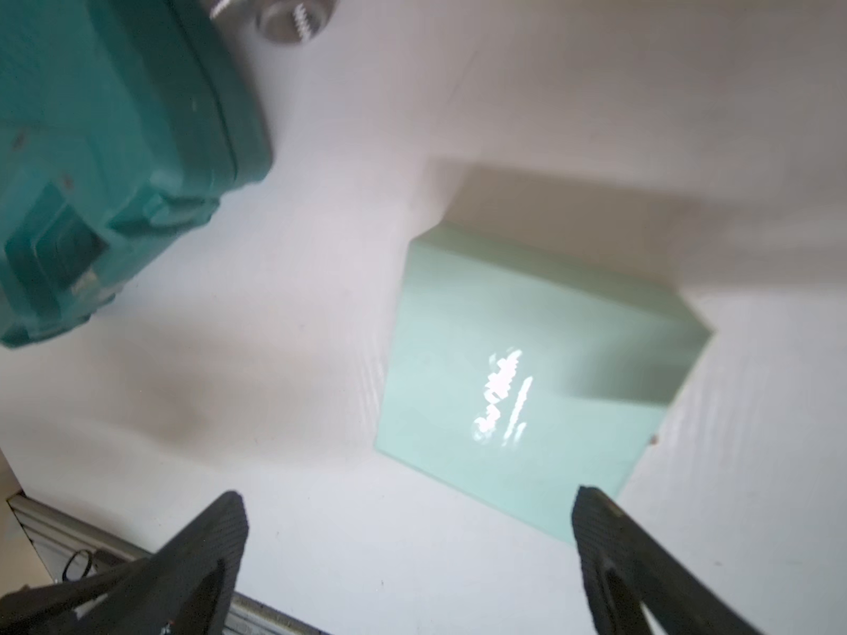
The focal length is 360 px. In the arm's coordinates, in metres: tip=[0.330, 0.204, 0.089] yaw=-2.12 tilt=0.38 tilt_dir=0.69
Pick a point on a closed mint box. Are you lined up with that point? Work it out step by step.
Closed mint box: pixel (536, 379)
Where the gripper would land: (442, 415)
Gap right in the picture ≈ 0.031 m
Gap up in the picture ≈ 0.021 m
Picture right, in the arm's axes = (cos(yaw), sin(yaw)) = (cos(-2.12), sin(-2.12)) = (-0.522, -0.853)
Picture up, in the arm's axes = (-sin(yaw), cos(yaw)) = (0.853, -0.522)
Move = gap right × picture right + gap up × picture up = 0.031 × (-0.522, -0.853) + 0.021 × (0.853, -0.522) = (0.002, -0.037) m
New position = tip + move = (0.330, 0.204) + (0.002, -0.037) = (0.332, 0.167) m
Length of the move = √(0.002² + (-0.037)²) = 0.037 m
Lined up (within 0.02 m)? 0.037 ≥ 0.02, so no
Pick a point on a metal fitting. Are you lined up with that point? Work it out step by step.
Metal fitting: pixel (291, 22)
Where the gripper would land: (442, 415)
Gap right in the picture ≈ -0.073 m
Gap up in the picture ≈ 0.132 m
Picture right, in the arm's axes = (cos(yaw), sin(yaw)) = (cos(-2.12), sin(-2.12)) = (-0.522, -0.853)
Picture up, in the arm's axes = (-sin(yaw), cos(yaw)) = (0.853, -0.522)
Move = gap right × picture right + gap up × picture up = -0.073 × (-0.522, -0.853) + 0.132 × (0.853, -0.522) = (0.151, -0.007) m
New position = tip + move = (0.330, 0.204) + (0.151, -0.007) = (0.481, 0.197) m
Length of the move = √(0.151² + (-0.007)²) = 0.151 m
Lined up (within 0.02 m)? 0.151 ≥ 0.02, so no
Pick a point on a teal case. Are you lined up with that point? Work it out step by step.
Teal case: pixel (52, 164)
Where the gripper would land: (442, 415)
Gap right in the picture ≈ -0.170 m
Gap up in the picture ≈ 0.084 m
Picture right, in the arm's axes = (cos(yaw), sin(yaw)) = (cos(-2.12), sin(-2.12)) = (-0.522, -0.853)
Picture up, in the arm's axes = (-sin(yaw), cos(yaw)) = (0.853, -0.522)
Move = gap right × picture right + gap up × picture up = -0.170 × (-0.522, -0.853) + 0.084 × (0.853, -0.522) = (0.160, 0.101) m
New position = tip + move = (0.330, 0.204) + (0.160, 0.101) = (0.490, 0.305) m
Length of the move = √(0.160² + 0.101²) = 0.189 m
Lined up (within 0.02 m)? 0.189 ≥ 0.02, so no
